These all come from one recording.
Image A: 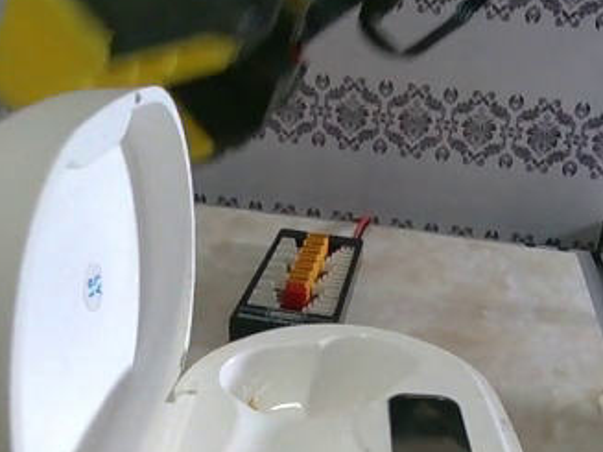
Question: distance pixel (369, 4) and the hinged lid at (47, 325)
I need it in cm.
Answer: Around 22.5 centimeters.

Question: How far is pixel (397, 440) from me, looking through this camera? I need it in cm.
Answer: Around 7.5 centimeters.

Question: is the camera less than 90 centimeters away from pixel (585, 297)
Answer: Yes.

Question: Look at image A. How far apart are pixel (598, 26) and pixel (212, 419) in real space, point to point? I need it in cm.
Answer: Around 63.0 centimeters.

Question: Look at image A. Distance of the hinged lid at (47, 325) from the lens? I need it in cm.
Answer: Around 7.0 centimeters.

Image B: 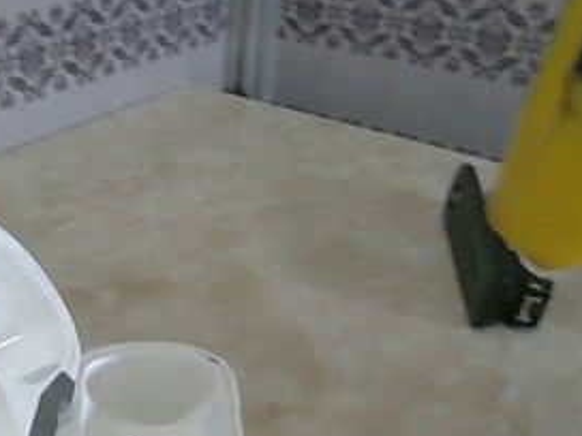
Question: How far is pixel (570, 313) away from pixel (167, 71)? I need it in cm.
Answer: Around 45.5 centimeters.

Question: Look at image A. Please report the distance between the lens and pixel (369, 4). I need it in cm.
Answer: Around 27.0 centimeters.

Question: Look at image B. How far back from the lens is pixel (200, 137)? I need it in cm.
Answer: Around 71.7 centimeters.

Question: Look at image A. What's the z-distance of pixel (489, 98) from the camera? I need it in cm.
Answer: Around 66.1 centimeters.

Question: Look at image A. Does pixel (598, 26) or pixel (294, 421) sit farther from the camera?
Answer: Pixel (598, 26).

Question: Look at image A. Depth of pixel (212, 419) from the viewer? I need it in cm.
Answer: Around 8.0 centimeters.

